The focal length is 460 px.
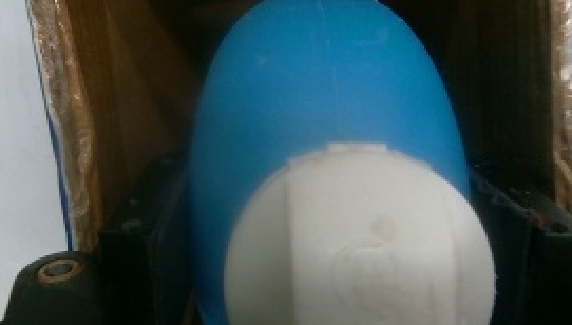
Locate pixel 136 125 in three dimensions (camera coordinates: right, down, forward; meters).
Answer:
(-0.033, -0.008, 0.098)

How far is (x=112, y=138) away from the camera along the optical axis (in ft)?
0.278

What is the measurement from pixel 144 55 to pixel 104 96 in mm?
38

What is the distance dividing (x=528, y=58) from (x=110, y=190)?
0.275 ft

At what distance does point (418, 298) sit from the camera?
0.053 meters

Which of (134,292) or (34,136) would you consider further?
(34,136)

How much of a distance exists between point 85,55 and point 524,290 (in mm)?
91

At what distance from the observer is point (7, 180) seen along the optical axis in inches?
9.79

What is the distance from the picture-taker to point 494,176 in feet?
0.269

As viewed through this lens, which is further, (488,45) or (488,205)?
(488,45)

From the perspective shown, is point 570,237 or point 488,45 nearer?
point 570,237

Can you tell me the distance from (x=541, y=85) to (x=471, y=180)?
0.023m

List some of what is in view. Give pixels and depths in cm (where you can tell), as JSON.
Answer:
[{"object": "white cap", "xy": [364, 279], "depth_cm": 5.3}, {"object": "blue bottle", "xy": [326, 98]}]

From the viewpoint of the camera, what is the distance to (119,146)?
8.6 centimetres

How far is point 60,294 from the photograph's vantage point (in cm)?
6.2

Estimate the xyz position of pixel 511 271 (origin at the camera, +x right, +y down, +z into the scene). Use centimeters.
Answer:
(3.7, 1.8, 7.6)

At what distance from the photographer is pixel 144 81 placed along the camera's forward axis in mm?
129

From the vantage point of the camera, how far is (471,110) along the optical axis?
105 millimetres
